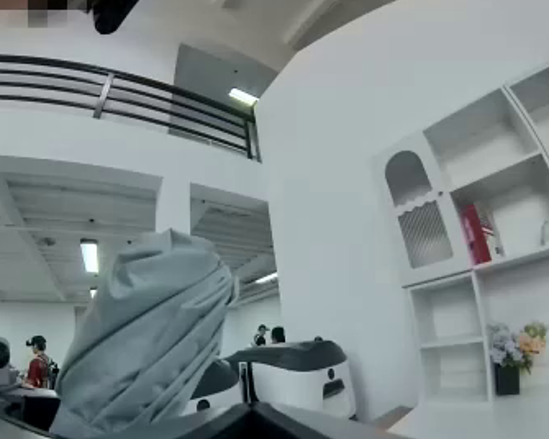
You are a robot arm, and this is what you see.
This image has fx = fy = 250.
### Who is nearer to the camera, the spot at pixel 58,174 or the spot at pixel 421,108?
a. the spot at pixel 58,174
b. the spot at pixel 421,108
b

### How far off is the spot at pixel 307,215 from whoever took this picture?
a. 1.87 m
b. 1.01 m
a

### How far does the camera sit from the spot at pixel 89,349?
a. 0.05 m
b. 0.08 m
b

